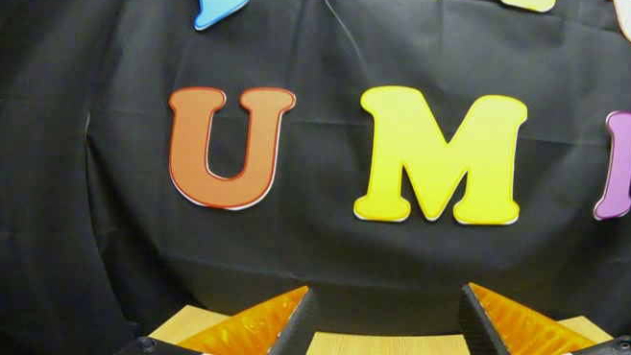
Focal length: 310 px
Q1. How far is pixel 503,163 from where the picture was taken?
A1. The distance between the lens and pixel 503,163 is 0.561 m.

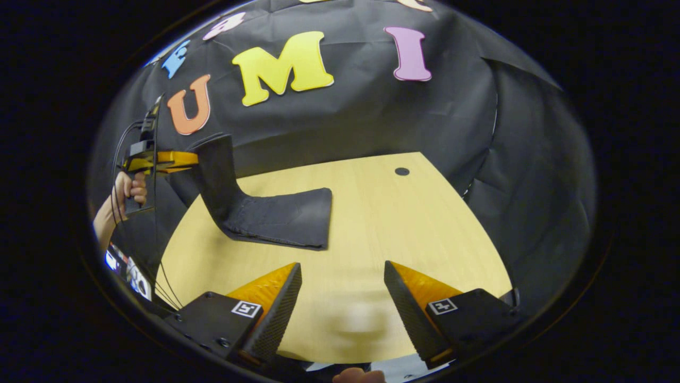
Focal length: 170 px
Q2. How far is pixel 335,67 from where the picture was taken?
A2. The distance between the lens and pixel 335,67 is 0.428 m.

